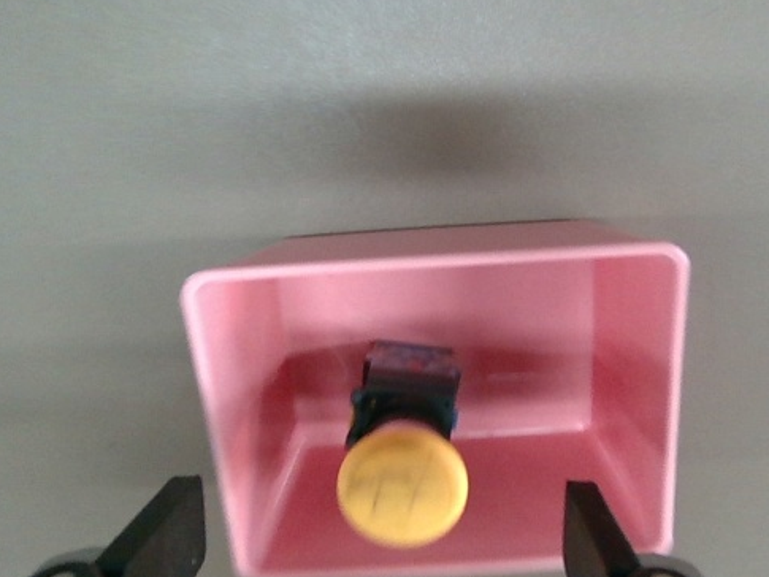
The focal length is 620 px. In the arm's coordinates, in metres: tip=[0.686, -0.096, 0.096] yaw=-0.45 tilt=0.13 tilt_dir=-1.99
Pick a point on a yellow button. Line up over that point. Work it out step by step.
Yellow button: at (403, 477)
Where the gripper would land: (392, 468)
Error right in the image ≈ 0.004 m
Error up in the image ≈ -0.003 m
Image right, in the arm's axes = (cos(yaw), sin(yaw)) = (cos(-0.45), sin(-0.45)) = (0.900, -0.435)
Image up, in the arm's axes = (-sin(yaw), cos(yaw)) = (0.435, 0.900)
Move = error right × image right + error up × image up = 0.004 × (0.900, -0.435) + (-0.003) × (0.435, 0.900) = (0.002, -0.004) m
Goal = tip + move = (0.686, -0.096) + (0.002, -0.004) = (0.688, -0.100) m
Length of the move = √(0.002² + (-0.004)²) = 0.004 m
Lined up already (within 0.02 m)? 0.004 < 0.02, so yes
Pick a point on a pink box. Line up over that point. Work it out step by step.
Pink box: at (558, 314)
Where the gripper would land: (392, 468)
Error right in the image ≈ 0.066 m
Error up in the image ≈ 0.018 m
Image right, in the arm's axes = (cos(yaw), sin(yaw)) = (cos(-0.45), sin(-0.45)) = (0.900, -0.435)
Image up, in the arm's axes = (-sin(yaw), cos(yaw)) = (0.435, 0.900)
Move = error right × image right + error up × image up = 0.066 × (0.900, -0.435) + 0.018 × (0.435, 0.900) = (0.067, -0.013) m
Goal = tip + move = (0.686, -0.096) + (0.067, -0.013) = (0.753, -0.109) m
Length of the move = √(0.067² + (-0.013)²) = 0.068 m
Lined up already (within 0.02 m)? 0.068 ≥ 0.02, so no
